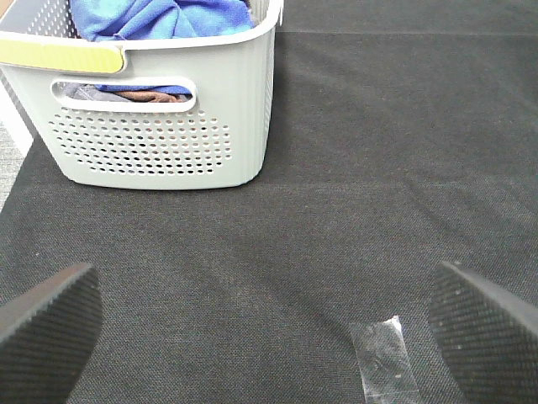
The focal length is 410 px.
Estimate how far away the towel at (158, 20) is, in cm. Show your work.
Physical size ≈ 22.9 cm
Edge pixels: (73, 20), (250, 20)
Apparent size = 250 − 73 = 177 px
Depth = focal length × physical size / apparent size = 410 × 22.9 / 177 = 53.0 cm
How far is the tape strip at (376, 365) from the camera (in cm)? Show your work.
Physical size ≈ 4.3 cm
Edge pixels: (359, 369), (408, 359)
Apparent size = √((408 − 359)² + (369 − 359)²) = 50 px
Depth = focal length × physical size / apparent size = 410 × 4.3 / 50 = 35.3 cm
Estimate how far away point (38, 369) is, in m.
0.09
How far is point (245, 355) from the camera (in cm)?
35.2
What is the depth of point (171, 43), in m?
0.32
